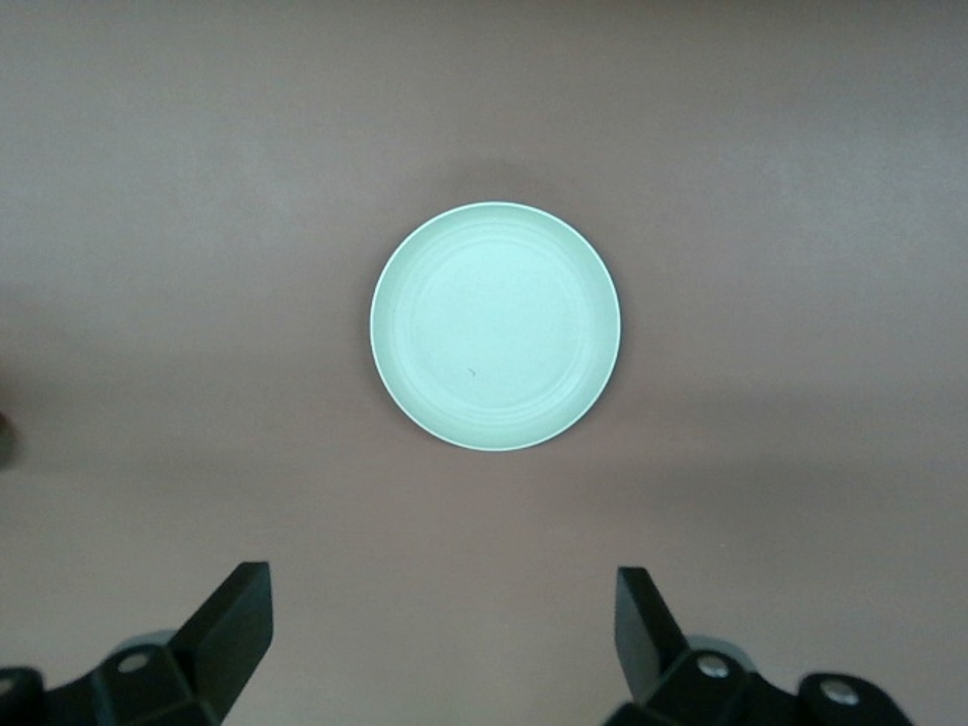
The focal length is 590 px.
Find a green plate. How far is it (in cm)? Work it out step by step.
Location: (495, 331)
Edges: (371, 326), (619, 326)
Size in the image = 619 - 371 = 248 px
True size ≈ 22.7 cm
Depth = focal length · true size / size in the image = 590 · 22.7 / 248 = 54.0 cm
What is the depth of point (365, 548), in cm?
58.9
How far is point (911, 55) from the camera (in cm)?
50.1
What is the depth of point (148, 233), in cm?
54.8
